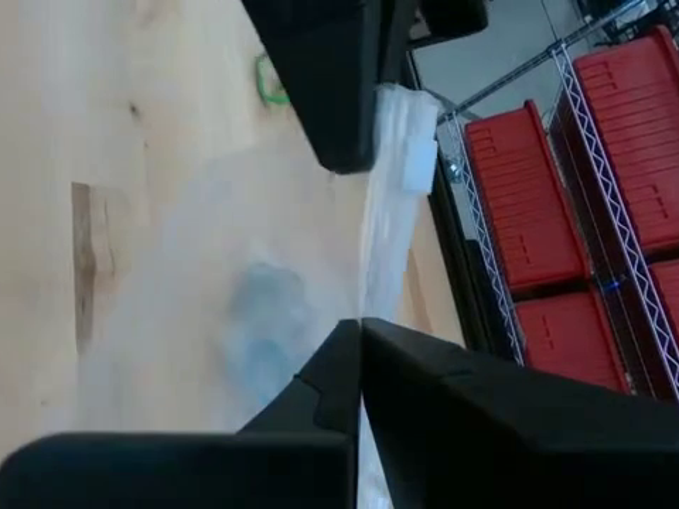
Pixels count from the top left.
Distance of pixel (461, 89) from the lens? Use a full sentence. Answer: The distance between the lens and pixel (461, 89) is 2.632 m.
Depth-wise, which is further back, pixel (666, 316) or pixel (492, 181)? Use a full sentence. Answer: Comparing how far pixel (666, 316) and pixel (492, 181) are from the camera, the farther is pixel (492, 181).
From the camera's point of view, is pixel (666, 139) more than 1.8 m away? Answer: nope
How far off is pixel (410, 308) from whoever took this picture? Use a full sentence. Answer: Seen from the camera, pixel (410, 308) lies at a depth of 0.424 m.
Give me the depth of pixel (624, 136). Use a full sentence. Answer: The camera sees pixel (624, 136) at a depth of 1.145 m.
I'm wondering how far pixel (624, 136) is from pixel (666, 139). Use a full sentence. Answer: Measured in 3D, the distance from pixel (666, 139) to pixel (624, 136) is 0.088 m.
